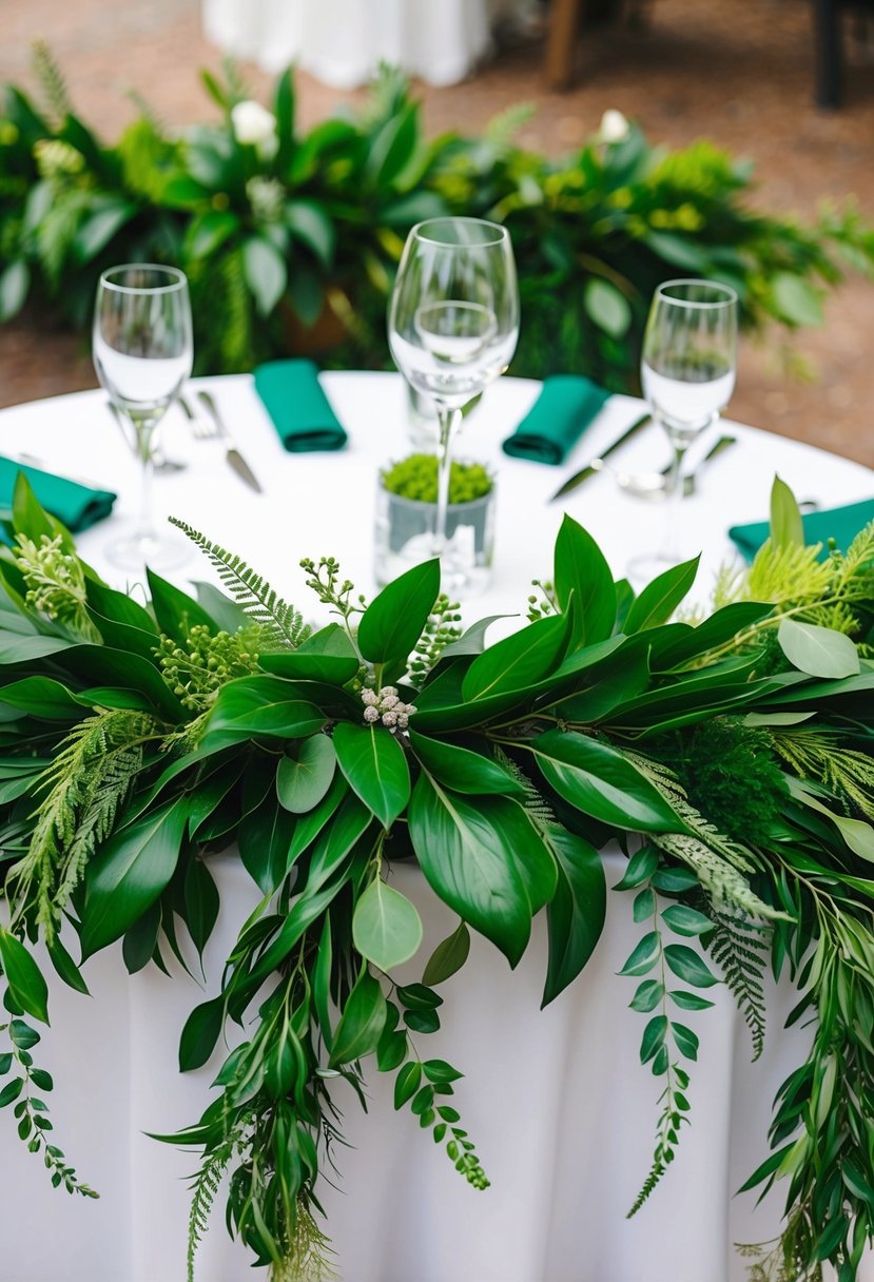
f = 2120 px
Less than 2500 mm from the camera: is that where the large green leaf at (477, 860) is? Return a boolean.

True

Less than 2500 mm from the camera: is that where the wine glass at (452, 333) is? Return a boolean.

True

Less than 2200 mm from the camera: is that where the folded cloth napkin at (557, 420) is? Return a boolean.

True

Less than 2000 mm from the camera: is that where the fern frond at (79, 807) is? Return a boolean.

True

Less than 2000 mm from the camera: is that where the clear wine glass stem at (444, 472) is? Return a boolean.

True

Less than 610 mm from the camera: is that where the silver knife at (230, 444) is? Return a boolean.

False

